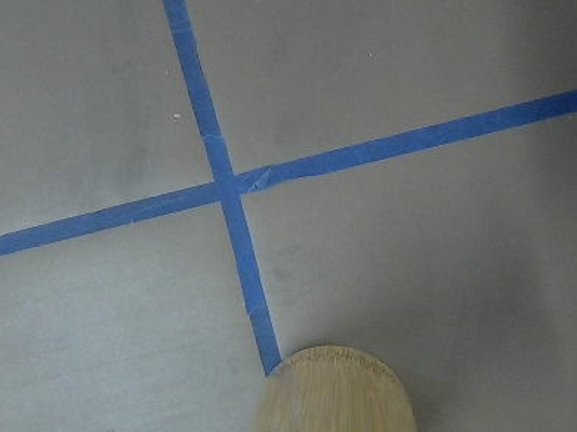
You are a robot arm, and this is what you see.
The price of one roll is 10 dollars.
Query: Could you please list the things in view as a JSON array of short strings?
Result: ["blue tape strips", "grey surface", "tan wood-like object with a rounded end"]
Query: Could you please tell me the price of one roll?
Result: 10 dollars
Query: How far back from the lens is pixel column 89, row 212 in cm? Reply in plain English.
Result: It's 34 cm away.
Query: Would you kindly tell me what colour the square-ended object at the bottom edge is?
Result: Its end is rounded, not square; it's tan.
Query: How far does the camera sit from pixel column 278, row 306 in cm? Reply in plain English.
Result: About 34 cm from the camera.
Query: Is the distance from the camera to the point at column 327, row 414 greater than the distance to pixel column 210, row 49? Reply YES or NO.
Result: NO
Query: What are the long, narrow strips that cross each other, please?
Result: They are strips of blue tape stuck to the grey surface.
Query: Distance of pixel column 182, row 39 from the lens in cm? Reply in plain English.
Result: About 33 cm.
